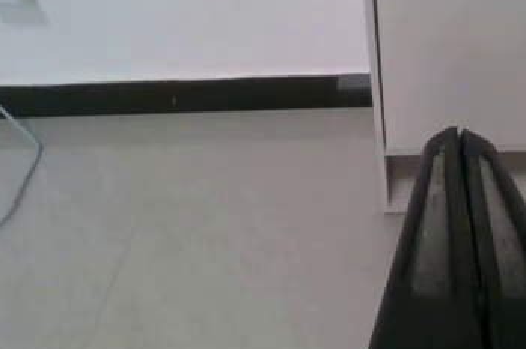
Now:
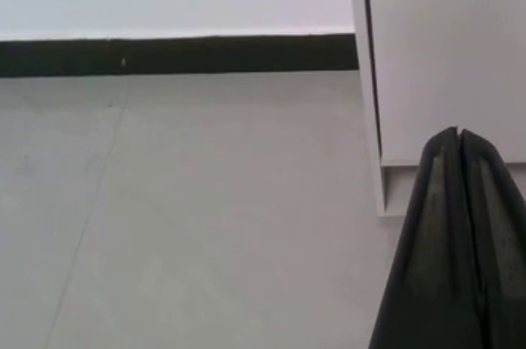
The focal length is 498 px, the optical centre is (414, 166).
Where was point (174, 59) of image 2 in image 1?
[216, 97]
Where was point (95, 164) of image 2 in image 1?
[148, 179]
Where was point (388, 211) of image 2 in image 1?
[391, 205]
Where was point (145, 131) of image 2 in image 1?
[190, 154]
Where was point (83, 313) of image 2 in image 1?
[136, 292]
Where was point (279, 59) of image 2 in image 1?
[302, 96]
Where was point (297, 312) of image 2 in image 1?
[317, 288]
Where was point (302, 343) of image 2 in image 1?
[320, 313]
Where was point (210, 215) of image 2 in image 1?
[243, 216]
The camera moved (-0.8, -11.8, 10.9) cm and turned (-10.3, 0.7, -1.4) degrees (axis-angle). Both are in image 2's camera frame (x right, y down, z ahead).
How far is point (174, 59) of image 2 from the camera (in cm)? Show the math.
Match in image 1: (216, 97)
Lens distortion: small
With the camera's turn undone = (216, 97) rotated by (10.3, -0.7, 1.4) degrees = (203, -3)
Shift in y = -3 - 59 = -62 px
Pixels from centre = -3 - 166 = -169 px
Depth = (focal length · move down - pixels from centre · move ahead) / shift = (498 · (-11.8) - (-169) · 10.9) / (-62) = (-5876.4 - (-1842.1)) / (-62) = -4034.3 / (-62) = 65.1 cm
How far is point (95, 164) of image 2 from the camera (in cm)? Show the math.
Match in image 1: (148, 179)
Lens distortion: small
With the camera's turn undone = (148, 179) rotated by (10.3, -0.7, 1.4) degrees = (138, 82)
Shift in y = 82 - 164 = -82 px
Pixels from centre = 82 - 166 = -84 px
Depth = (focal length · move down - pixels from centre · move ahead) / shift = (498 · (-11.8) - (-84) · 10.9) / (-82) = (-5876.4 - (-915.6)) / (-82) = -4960.8 / (-82) = 60.5 cm
